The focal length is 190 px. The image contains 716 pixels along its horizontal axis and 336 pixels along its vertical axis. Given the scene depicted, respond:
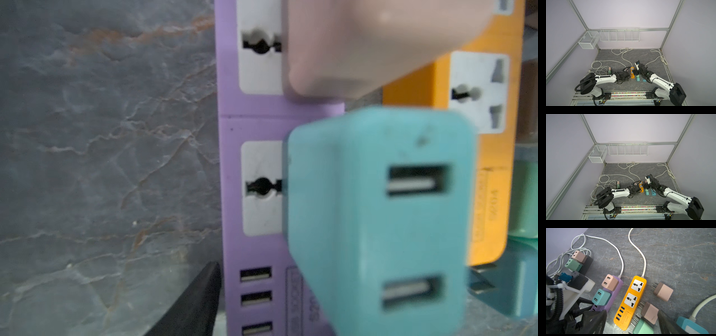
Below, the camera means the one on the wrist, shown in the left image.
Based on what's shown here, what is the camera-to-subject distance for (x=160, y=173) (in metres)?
0.093

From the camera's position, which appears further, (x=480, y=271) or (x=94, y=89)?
(x=480, y=271)

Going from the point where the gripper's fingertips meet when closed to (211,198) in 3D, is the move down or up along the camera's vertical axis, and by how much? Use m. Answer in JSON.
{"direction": "up", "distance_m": 0.034}

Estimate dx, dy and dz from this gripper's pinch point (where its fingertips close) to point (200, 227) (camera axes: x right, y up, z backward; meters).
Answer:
(-0.037, 0.020, -0.005)

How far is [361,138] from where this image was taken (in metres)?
0.029

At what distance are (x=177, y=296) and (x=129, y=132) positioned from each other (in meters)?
0.082

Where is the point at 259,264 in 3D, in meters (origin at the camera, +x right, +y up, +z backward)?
(-0.005, -0.036, -0.074)

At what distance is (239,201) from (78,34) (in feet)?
0.327

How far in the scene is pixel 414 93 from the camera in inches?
3.59

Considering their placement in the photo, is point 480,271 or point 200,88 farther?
point 480,271

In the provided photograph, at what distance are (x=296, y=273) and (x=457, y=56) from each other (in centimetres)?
11.2

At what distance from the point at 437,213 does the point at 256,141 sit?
0.172ft

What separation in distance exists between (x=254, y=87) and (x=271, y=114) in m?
0.011

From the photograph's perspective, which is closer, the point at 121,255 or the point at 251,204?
the point at 251,204

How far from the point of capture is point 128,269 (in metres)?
0.094

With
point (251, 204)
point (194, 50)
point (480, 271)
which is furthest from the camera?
point (480, 271)

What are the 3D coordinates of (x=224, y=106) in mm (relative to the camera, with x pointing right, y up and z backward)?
(-17, 19, -66)

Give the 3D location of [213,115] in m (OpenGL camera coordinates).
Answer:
(-0.030, 0.024, -0.095)

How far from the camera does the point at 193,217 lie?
9.8cm

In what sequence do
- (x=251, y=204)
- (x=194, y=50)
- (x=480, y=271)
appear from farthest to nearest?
(x=480, y=271), (x=194, y=50), (x=251, y=204)

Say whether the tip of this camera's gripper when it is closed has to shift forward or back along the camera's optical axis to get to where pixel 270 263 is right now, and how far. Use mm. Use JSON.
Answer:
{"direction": "back", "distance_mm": 20}

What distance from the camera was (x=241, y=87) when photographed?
6.7 cm

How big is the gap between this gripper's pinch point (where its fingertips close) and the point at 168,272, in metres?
0.053

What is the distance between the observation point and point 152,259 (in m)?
0.096

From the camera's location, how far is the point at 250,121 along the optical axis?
0.223ft

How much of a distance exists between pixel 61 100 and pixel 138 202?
0.175 ft

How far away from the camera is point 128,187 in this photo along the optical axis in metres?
0.091
